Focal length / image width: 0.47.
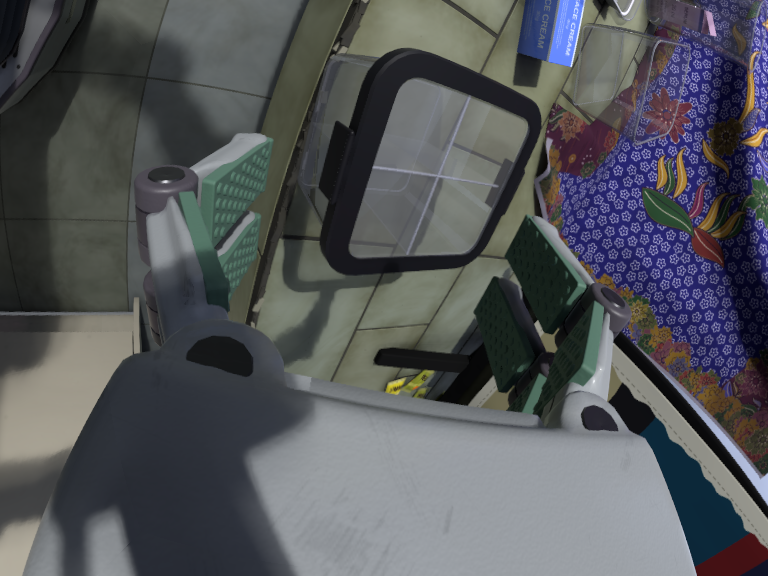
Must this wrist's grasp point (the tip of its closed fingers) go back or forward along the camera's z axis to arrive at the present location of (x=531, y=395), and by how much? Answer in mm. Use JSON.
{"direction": "back", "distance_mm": 34}

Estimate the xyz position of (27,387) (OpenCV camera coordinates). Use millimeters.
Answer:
(-892, 249, 558)

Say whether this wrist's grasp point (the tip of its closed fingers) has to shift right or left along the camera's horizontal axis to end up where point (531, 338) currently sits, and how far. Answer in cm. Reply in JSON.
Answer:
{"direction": "right", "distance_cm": 5.0}

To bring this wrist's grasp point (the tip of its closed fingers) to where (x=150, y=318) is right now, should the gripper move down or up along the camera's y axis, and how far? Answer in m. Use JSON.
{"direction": "down", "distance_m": 0.025}

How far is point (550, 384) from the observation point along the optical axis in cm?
7.6

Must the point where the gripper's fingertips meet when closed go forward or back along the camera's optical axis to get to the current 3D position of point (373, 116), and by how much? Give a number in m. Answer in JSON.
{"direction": "forward", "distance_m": 0.036}

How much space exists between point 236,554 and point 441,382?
28.36 inches

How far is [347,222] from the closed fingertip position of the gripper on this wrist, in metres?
0.08

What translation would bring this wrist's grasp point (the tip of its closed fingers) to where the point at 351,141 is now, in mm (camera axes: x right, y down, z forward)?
(-17, -57, 40)

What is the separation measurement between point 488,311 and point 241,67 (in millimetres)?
900

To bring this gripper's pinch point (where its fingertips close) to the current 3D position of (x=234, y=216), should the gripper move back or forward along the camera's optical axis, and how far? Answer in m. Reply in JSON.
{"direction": "back", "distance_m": 0.032}

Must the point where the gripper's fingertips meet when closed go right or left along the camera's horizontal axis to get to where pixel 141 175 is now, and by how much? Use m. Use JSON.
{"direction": "left", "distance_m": 0.056}

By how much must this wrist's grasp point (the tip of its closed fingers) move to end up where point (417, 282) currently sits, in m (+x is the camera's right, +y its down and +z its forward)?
(0.041, 0.009, 0.320)

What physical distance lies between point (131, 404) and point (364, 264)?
203 mm

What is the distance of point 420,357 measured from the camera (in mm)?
524

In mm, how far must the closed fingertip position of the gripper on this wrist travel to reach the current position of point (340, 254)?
89

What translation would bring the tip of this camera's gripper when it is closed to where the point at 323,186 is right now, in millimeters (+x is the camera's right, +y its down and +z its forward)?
(-35, -41, 67)

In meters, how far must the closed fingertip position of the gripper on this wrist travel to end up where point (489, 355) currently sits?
0.06

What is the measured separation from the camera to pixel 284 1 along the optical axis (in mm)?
659

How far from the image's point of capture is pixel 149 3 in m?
0.50
